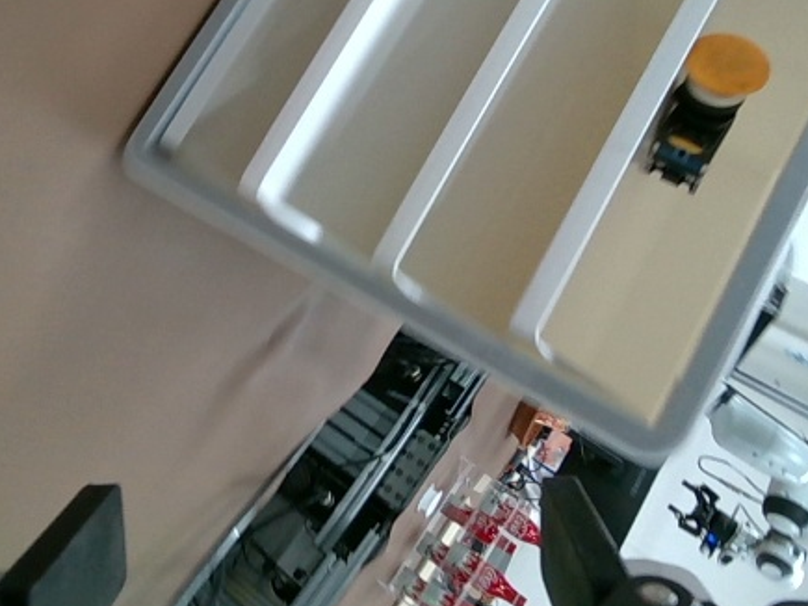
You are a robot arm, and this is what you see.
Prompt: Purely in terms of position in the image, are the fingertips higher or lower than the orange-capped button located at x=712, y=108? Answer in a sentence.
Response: The fingertips are lower in the image.

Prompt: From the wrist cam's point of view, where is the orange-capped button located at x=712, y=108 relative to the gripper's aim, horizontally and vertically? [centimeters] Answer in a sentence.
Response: You'd go 16.8 centimetres to the right and 10.2 centimetres up.

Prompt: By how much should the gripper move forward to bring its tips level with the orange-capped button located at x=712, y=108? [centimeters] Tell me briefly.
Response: 18.8 centimetres from the fingertips.

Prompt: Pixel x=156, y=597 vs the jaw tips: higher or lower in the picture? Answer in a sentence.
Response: In the picture, pixel x=156, y=597 appears lower than the jaw tips.

